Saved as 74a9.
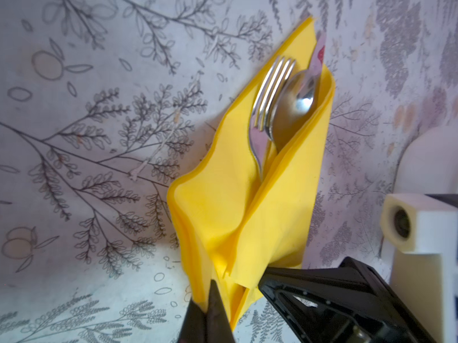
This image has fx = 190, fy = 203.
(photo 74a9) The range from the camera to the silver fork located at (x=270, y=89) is 5.0 inches.
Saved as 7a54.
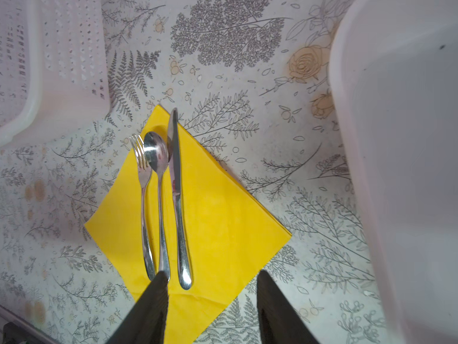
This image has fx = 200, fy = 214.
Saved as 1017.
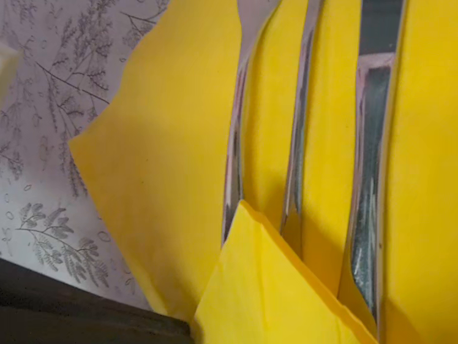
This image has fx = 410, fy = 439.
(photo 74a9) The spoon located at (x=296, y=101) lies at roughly 5.4 inches from the camera.
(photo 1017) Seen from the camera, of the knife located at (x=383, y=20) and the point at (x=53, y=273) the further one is the point at (x=53, y=273).
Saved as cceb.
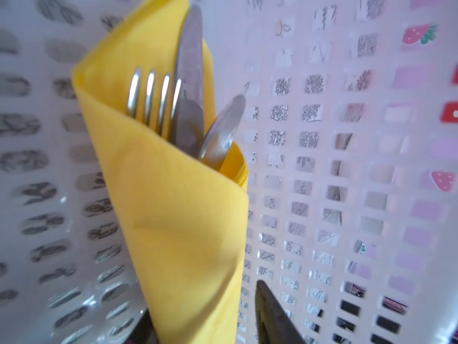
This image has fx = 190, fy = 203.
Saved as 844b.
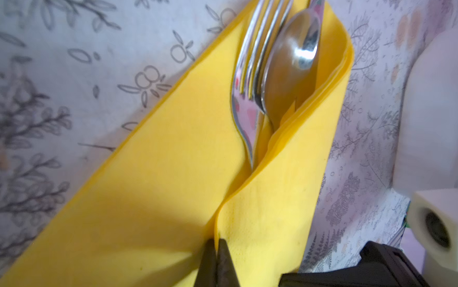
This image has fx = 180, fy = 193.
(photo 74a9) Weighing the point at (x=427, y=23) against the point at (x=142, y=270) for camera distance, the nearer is the point at (x=142, y=270).
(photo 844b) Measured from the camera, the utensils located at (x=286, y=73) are 3.5 inches away.
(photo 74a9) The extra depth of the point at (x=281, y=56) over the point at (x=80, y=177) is 2.1 inches.
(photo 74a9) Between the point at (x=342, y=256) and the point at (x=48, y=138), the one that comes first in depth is the point at (x=48, y=138).
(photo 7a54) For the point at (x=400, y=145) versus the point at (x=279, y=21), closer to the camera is the point at (x=400, y=145).
